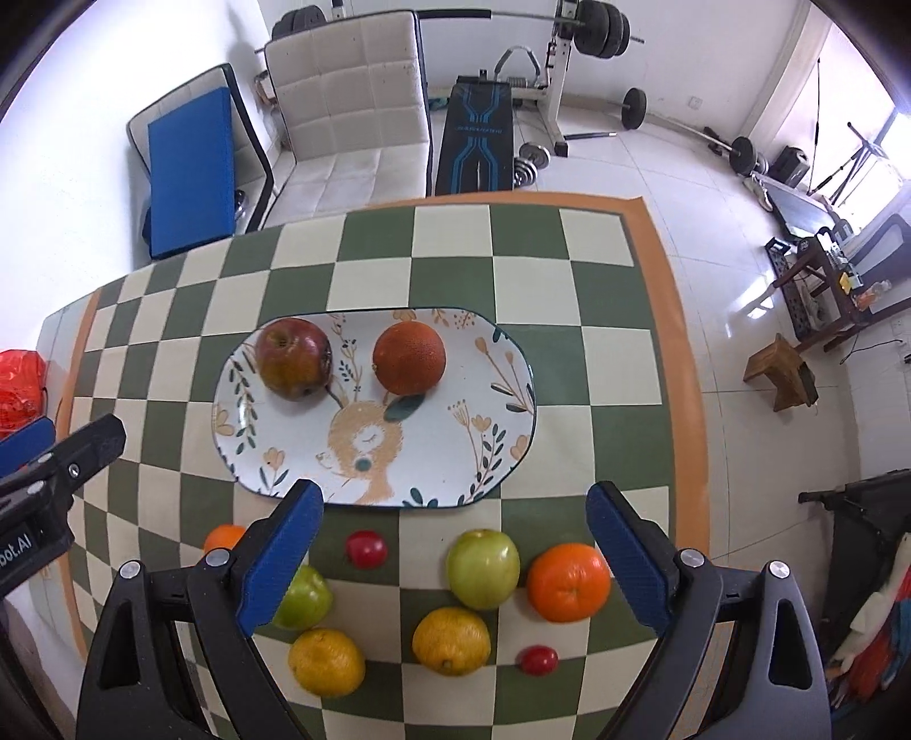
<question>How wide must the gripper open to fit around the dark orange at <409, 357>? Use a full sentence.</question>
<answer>The real-world width of the dark orange at <409, 357> is close to 5.3 cm.</answer>
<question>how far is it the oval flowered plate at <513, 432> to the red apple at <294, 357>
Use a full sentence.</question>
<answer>The distance from the oval flowered plate at <513, 432> to the red apple at <294, 357> is 17.3 cm.</answer>
